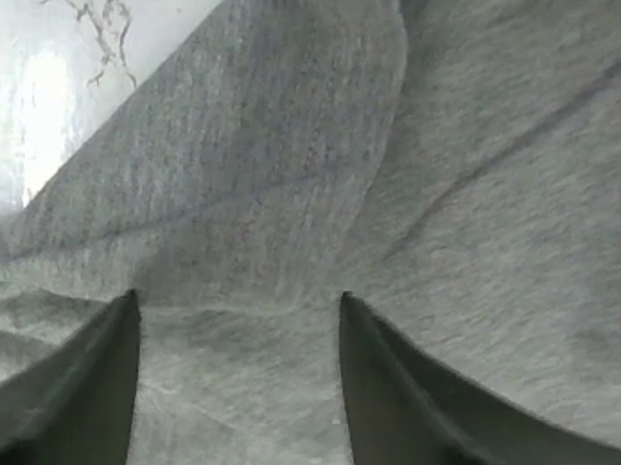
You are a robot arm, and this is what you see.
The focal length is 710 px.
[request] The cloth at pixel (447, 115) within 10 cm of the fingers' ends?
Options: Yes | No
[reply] Yes
